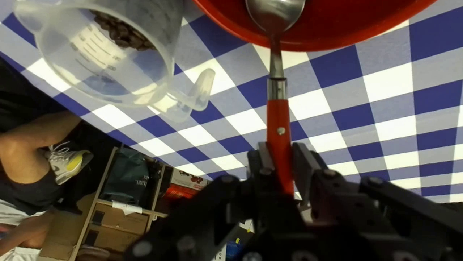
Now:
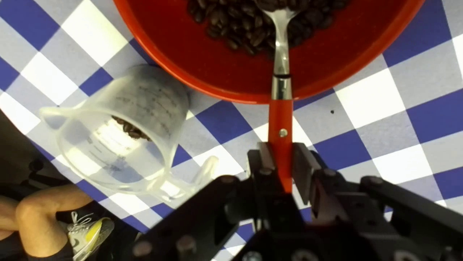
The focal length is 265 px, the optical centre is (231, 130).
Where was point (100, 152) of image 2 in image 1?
[87, 61]
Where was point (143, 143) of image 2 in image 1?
[131, 54]
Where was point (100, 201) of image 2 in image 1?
[82, 116]
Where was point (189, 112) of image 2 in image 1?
[183, 19]
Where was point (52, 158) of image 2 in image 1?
[23, 68]
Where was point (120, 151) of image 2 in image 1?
[108, 61]
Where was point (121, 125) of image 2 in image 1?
[107, 31]
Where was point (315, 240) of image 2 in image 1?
on the gripper
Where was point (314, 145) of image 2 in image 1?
[312, 61]
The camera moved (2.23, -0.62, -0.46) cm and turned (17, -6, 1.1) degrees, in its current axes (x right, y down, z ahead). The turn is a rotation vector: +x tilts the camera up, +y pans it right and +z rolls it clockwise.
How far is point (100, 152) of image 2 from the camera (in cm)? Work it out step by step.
Match in image 1: (87, 61)
Lens distortion: small
Corrected for the turn = (87, 61) rotated by (-17, 6, -1.1) degrees = (124, 145)
Parallax in x = 124 - 100 = 24 px
Pixels from centre = 124 - 231 = -107 px
Depth = (focal length * move right - pixels from centre * move ahead) / parallax = (265 * 2.23 - (-107) * (-0.46)) / 24 = (590.95 - 49.22) / 24 = 541.73 / 24 = 22.6 cm
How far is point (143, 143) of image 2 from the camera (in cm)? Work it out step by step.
Match in image 1: (131, 54)
Lens distortion: small
Corrected for the turn = (131, 54) rotated by (-17, 6, -1.1) degrees = (164, 137)
Parallax in x = 164 - 143 = 21 px
Pixels from centre = 164 - 231 = -67 px
Depth = (focal length * move right - pixels from centre * move ahead) / parallax = (265 * 2.23 - (-67) * (-0.46)) / 21 = (590.95 - 30.82) / 21 = 560.13 / 21 = 26.7 cm
